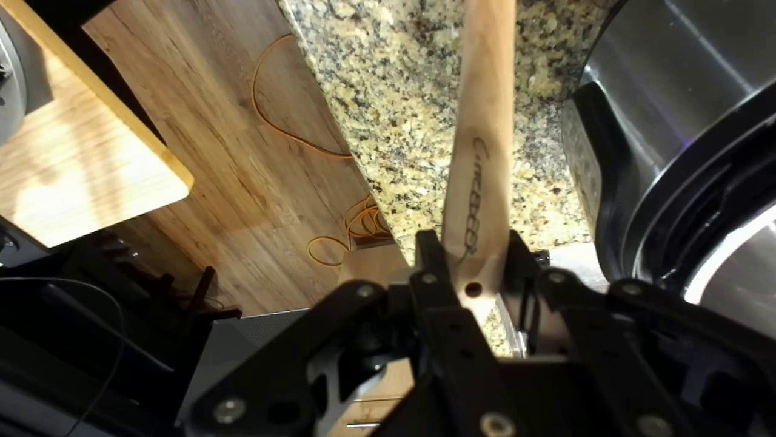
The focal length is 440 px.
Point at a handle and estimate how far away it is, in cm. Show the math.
Location: (475, 217)
Opposite edges: (452, 159), (510, 162)
Apparent size = sqrt((510 - 452)^2 + (162 - 159)^2) = 58 px
Actual size: about 1.9 cm
Depth = focal length * actual size / apparent size = 440 * 1.9 / 58 = 14.4 cm
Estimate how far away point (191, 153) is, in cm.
161.5
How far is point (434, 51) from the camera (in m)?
0.366
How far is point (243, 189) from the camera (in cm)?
172.6
